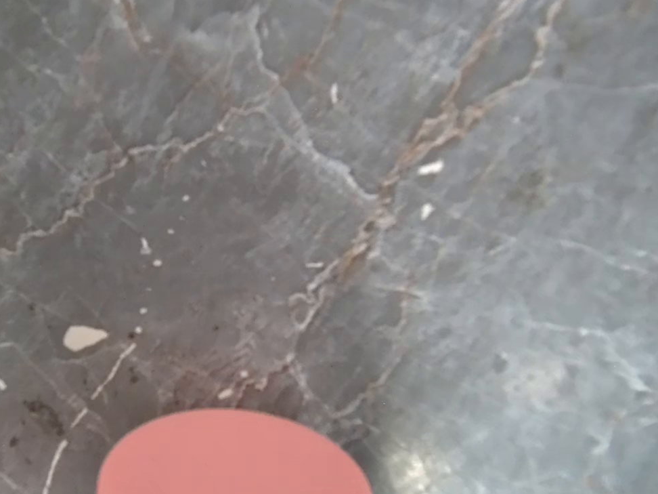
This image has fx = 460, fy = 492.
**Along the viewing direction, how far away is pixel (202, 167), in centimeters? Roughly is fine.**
Approximately 9 cm.

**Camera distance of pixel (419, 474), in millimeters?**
98 mm.

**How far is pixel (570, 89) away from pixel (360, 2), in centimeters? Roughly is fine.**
roughly 4 cm

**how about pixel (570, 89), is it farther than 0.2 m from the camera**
no

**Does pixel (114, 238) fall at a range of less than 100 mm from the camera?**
yes

